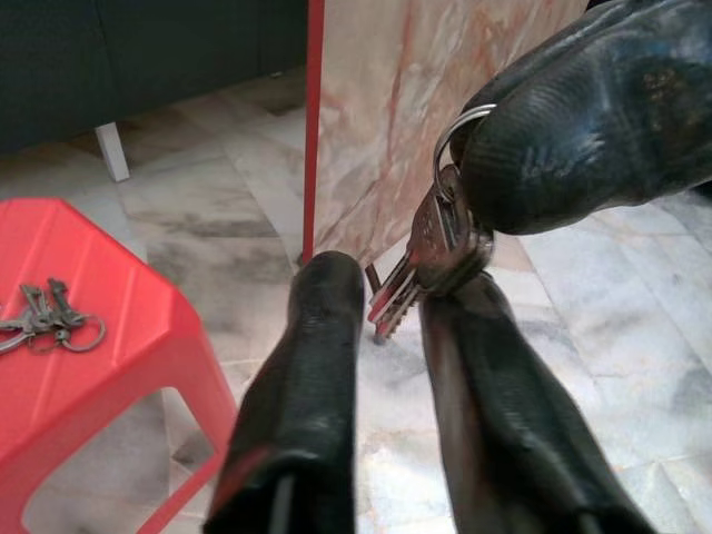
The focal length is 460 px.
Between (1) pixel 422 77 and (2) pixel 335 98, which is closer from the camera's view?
(2) pixel 335 98

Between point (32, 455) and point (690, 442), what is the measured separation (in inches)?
44.23

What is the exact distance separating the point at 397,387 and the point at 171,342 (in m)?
0.561

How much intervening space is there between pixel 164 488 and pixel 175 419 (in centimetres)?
11.2

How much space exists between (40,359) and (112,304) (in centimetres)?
7.2

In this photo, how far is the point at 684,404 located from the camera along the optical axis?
3.227 ft

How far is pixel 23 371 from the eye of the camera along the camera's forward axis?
0.366 meters

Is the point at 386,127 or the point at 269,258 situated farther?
the point at 269,258

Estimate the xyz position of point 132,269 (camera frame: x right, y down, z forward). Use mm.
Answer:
(-223, 0, 451)

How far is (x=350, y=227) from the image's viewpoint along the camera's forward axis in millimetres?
660

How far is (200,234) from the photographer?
104.8 centimetres

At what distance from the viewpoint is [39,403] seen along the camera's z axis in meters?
0.354

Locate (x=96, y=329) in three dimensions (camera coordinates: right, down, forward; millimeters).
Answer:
(-231, 53, 400)

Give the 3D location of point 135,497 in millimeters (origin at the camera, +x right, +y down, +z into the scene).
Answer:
(-341, 352, 698)

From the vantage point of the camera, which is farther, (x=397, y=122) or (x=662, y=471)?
(x=662, y=471)

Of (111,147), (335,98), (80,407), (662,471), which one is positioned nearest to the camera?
(80,407)

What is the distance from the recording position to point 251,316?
0.933 meters

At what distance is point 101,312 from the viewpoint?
1.355ft

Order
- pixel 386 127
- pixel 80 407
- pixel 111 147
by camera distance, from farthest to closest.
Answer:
pixel 111 147
pixel 386 127
pixel 80 407

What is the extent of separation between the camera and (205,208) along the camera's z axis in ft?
3.626

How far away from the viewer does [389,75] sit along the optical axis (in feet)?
1.709

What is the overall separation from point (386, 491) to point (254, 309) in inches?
17.04

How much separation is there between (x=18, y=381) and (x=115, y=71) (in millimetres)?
724
